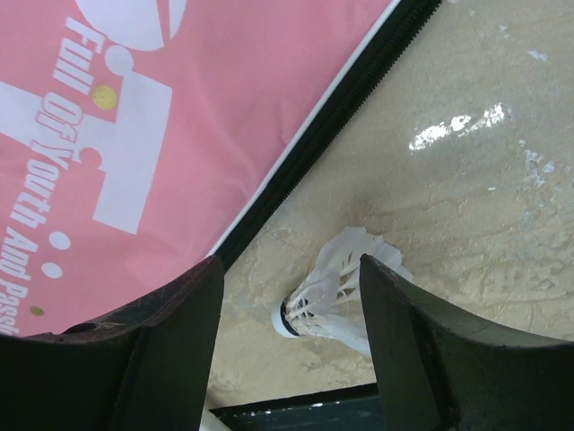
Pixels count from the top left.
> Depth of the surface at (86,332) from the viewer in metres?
That's 0.068 m.
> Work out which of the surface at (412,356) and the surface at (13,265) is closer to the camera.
The surface at (412,356) is closest.
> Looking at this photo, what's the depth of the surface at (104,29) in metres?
Its depth is about 0.158 m.
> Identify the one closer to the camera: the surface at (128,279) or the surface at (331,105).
The surface at (331,105) sits closer.
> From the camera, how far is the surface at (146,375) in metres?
Somewhere near 0.071 m.
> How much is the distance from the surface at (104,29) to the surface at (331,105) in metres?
My estimate is 0.108 m.
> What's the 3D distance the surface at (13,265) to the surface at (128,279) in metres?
0.069 m or so.
